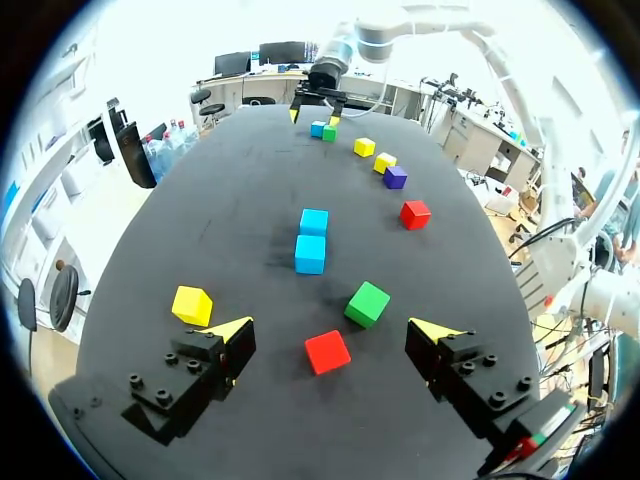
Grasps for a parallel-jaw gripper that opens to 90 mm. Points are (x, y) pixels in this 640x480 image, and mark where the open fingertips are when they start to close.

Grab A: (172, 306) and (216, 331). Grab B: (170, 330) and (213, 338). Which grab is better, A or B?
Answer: A

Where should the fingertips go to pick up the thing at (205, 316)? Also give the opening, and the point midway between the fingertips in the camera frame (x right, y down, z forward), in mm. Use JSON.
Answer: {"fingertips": [[193, 338], [204, 284]], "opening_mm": 62, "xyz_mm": [-136, 68, 180]}

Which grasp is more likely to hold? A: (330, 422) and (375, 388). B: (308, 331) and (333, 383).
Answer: B

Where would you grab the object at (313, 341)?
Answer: [[297, 365], [351, 345]]

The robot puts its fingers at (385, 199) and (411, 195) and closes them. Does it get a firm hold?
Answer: No

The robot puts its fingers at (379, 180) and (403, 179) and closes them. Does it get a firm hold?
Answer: Yes

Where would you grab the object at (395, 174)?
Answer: [[378, 180], [407, 183]]

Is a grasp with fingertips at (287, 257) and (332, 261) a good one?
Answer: Yes

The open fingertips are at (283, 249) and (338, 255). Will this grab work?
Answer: Yes

